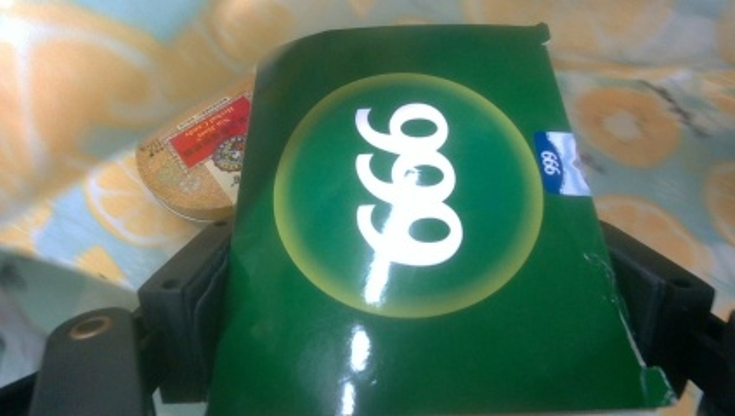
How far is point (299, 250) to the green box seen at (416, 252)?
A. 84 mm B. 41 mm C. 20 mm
C
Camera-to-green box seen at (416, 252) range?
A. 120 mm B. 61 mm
B
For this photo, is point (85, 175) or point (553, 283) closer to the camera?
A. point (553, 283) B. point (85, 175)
A
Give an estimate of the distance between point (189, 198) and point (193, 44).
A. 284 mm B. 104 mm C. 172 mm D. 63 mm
B
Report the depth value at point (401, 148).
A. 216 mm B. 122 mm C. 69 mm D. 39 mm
C
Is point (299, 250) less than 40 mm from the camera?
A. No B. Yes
A
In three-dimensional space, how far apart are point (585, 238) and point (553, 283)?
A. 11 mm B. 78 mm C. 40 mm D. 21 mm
A
